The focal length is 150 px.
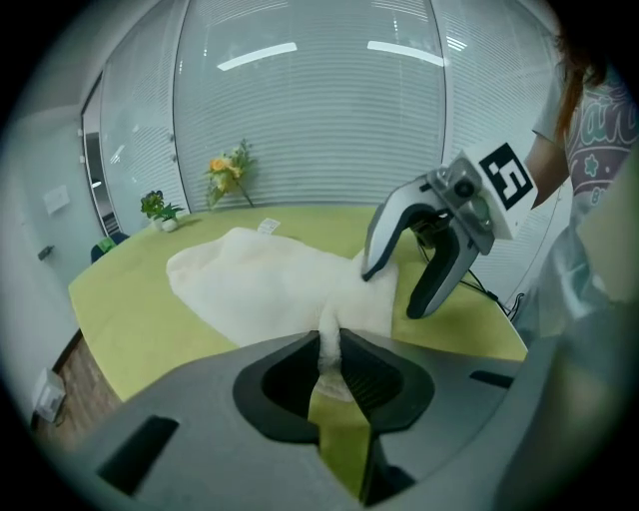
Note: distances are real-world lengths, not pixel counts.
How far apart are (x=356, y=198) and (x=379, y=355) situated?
20.77 inches

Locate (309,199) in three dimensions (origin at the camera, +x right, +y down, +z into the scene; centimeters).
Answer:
(-5.6, -20.9, 53.3)

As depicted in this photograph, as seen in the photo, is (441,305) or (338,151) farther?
(338,151)

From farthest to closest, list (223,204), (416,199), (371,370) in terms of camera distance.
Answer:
(223,204)
(416,199)
(371,370)

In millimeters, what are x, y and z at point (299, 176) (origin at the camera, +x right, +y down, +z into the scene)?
(-90, -283, 494)

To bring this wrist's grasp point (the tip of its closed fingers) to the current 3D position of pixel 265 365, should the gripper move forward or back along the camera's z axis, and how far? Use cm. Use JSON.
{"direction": "back", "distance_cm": 5.5}

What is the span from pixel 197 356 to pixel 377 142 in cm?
63.3

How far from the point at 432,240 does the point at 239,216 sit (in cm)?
53.1

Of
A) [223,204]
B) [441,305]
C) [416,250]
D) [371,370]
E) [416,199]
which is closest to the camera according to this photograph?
[371,370]

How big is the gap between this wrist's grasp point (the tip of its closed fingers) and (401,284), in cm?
12.9

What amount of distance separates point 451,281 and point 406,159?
1.595 feet

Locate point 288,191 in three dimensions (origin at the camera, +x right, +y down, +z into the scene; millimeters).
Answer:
(-134, -240, 524)

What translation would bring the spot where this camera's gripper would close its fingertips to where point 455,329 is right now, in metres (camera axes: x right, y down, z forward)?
(0.140, 0.030, 0.017)

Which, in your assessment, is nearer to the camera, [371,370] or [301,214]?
[371,370]

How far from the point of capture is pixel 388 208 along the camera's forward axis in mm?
130

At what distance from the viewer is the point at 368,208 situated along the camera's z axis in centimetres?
50.8

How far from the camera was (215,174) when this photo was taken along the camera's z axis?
38.4cm

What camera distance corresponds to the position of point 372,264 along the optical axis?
129 mm

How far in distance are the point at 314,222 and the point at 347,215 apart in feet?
0.372

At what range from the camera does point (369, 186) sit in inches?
19.20

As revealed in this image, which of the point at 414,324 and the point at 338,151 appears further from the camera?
the point at 338,151

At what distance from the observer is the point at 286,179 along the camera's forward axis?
50.2cm

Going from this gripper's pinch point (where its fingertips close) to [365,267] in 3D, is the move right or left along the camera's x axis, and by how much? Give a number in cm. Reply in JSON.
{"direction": "right", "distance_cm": 2.9}

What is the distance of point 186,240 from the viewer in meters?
0.324

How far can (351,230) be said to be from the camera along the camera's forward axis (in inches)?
13.45

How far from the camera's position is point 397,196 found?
12.9cm

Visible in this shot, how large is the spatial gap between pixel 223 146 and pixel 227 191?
18.9 cm
